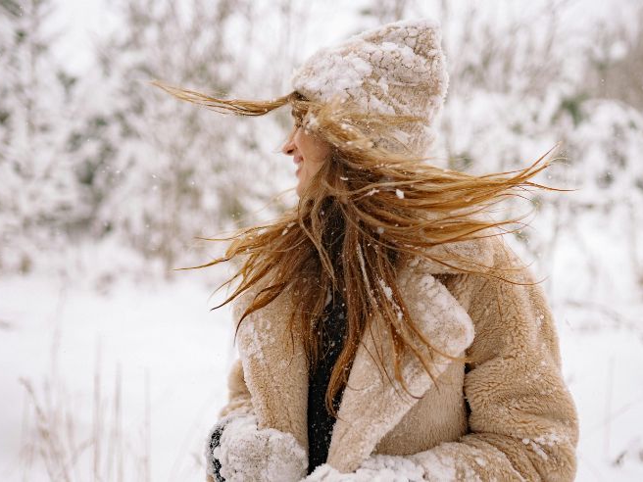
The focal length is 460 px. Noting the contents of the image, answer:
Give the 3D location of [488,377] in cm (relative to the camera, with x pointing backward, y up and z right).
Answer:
(-107, -32, 40)

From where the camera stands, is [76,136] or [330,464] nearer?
[330,464]

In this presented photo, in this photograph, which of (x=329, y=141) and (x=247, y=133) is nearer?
(x=329, y=141)

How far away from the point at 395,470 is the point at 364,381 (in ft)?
0.67

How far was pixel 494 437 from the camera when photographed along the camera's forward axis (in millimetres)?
1049

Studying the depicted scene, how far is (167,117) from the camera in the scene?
7.75 m

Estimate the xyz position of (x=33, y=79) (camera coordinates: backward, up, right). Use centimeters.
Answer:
(-751, 250, -444)

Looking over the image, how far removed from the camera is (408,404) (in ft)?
3.50

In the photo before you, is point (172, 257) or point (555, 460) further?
point (172, 257)

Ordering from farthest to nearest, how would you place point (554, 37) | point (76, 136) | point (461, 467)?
point (76, 136) > point (554, 37) > point (461, 467)

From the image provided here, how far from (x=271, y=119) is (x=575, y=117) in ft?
13.4

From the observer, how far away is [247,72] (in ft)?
23.4

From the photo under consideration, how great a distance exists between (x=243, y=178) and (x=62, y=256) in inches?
129

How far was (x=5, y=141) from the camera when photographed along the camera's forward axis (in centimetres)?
756

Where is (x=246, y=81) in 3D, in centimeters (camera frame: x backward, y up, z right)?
(-713, 243, -112)

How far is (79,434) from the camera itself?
294 cm

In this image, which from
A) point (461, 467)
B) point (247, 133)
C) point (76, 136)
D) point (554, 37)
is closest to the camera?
point (461, 467)

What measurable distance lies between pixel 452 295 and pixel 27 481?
254 centimetres

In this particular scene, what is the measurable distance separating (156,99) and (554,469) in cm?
814

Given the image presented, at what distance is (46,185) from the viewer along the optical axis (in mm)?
7876

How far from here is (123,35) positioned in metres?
8.29

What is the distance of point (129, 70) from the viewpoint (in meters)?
8.31

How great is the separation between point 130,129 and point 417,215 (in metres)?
9.28
